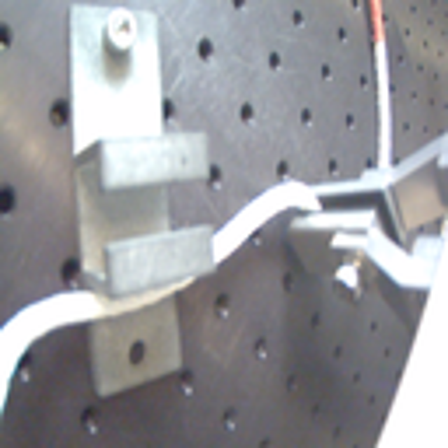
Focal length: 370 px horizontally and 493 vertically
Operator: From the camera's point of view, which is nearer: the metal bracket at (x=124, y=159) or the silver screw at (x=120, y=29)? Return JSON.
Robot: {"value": "metal bracket"}
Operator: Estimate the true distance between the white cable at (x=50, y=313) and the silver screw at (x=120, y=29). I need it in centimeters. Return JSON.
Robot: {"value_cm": 6.5}
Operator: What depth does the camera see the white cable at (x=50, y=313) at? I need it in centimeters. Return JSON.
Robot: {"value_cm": 8.5}
